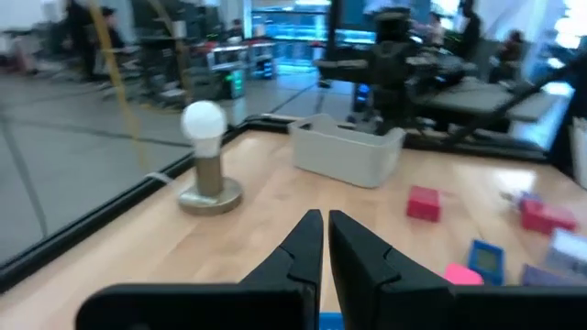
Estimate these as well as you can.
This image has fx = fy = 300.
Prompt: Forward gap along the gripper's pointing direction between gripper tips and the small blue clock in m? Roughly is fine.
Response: About 0.20 m.

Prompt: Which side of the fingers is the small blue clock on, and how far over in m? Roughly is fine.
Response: Close to 0.22 m right.

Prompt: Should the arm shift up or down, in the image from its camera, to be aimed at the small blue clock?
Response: Down, in the camera frame.

